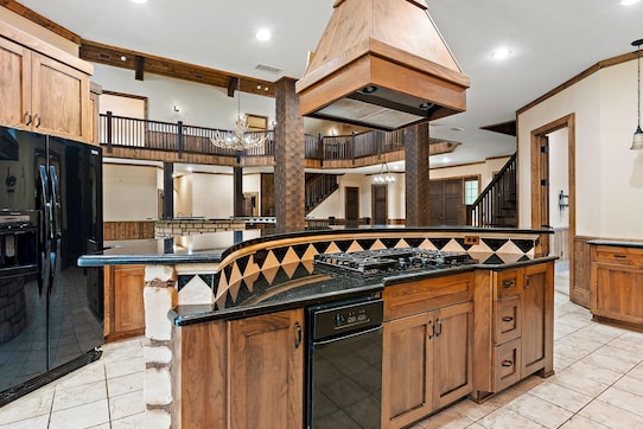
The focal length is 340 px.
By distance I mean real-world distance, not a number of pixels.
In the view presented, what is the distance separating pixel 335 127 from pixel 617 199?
11.9 meters

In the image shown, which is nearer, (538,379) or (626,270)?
(538,379)

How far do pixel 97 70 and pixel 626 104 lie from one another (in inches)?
462

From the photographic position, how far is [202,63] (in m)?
4.13

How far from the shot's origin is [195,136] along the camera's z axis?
10.7 meters

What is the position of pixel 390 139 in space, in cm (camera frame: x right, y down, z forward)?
(196, -212, 970)

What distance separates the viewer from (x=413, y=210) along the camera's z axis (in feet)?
19.6

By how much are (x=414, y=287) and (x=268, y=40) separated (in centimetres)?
295

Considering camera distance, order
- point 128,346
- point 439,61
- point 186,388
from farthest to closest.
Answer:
point 128,346
point 439,61
point 186,388

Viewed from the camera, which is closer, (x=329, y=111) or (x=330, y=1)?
(x=329, y=111)

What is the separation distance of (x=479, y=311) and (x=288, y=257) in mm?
1264

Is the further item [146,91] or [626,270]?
[146,91]

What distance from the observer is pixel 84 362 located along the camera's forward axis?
9.12 ft

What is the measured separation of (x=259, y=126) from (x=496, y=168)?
8378 mm

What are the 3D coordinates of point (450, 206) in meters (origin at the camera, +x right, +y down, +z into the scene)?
(4.43, -0.26, 11.78)

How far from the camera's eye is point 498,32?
11.1ft

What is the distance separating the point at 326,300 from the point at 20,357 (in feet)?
7.57

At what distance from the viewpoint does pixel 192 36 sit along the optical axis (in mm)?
3463

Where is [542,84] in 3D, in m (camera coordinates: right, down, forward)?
(3.07, -1.80, 4.76)

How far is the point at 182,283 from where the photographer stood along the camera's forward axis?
4.25 ft

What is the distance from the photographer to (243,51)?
3794 mm

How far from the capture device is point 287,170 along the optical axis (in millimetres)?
4425

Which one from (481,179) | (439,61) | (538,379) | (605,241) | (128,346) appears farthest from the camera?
(481,179)
